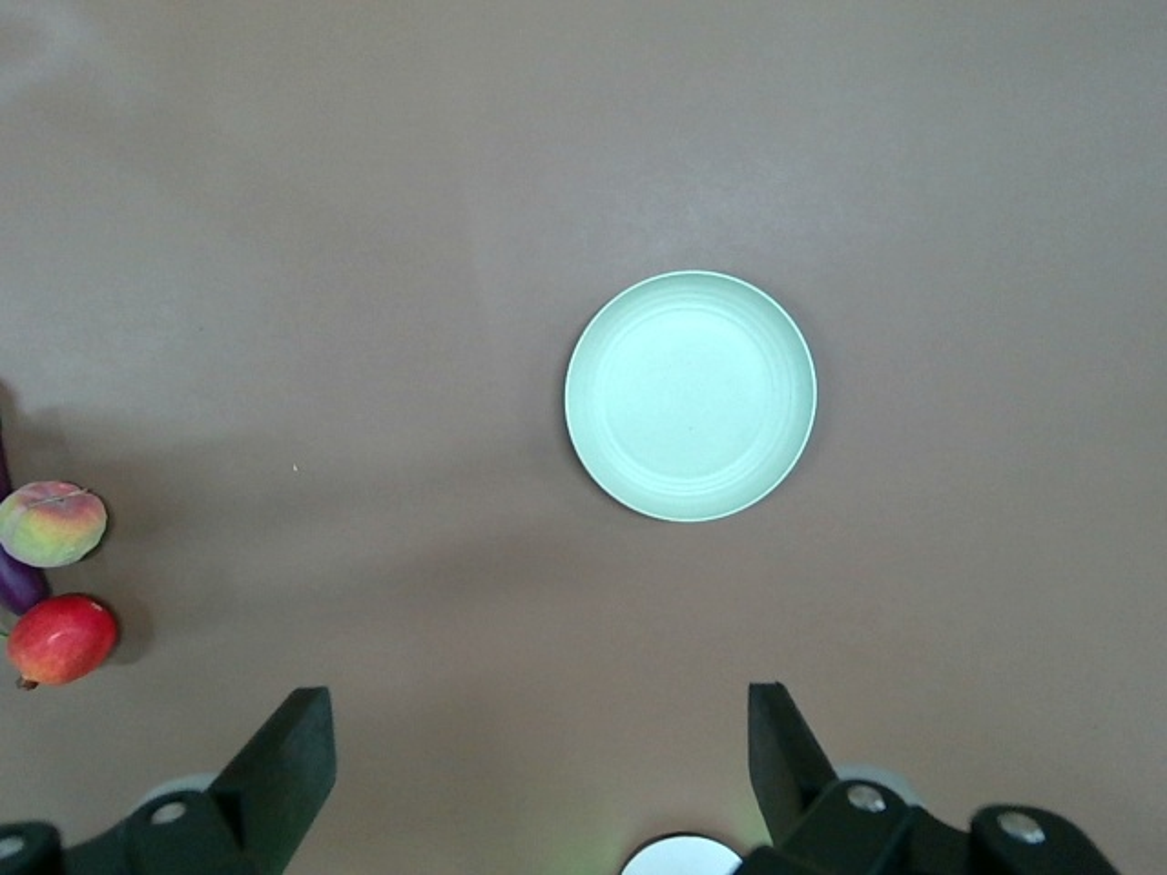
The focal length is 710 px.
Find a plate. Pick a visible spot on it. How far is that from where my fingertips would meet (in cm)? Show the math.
Where the fingertips would meet: pixel (541, 697), depth ≈ 16.4 cm
Plate: pixel (690, 396), depth ≈ 64.7 cm
Forward = object depth − fingertip depth = 64.7 − 16.4 = 48.3 cm
Right of the fingertips ≈ 10.5 cm
Down from the fingertips ≈ -10.0 cm
Straight-line distance = √(forward² + right² + down²) = √(48.3² + 10.5² + (-10.0)²) = 50.4 cm
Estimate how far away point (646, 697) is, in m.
0.702
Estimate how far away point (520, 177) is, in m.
0.623
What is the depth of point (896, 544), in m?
0.674
